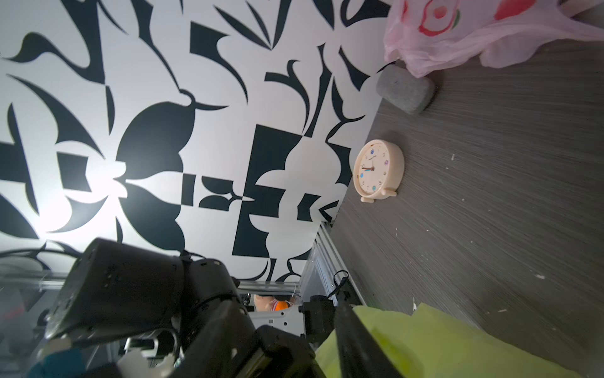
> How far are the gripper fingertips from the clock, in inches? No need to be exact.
17
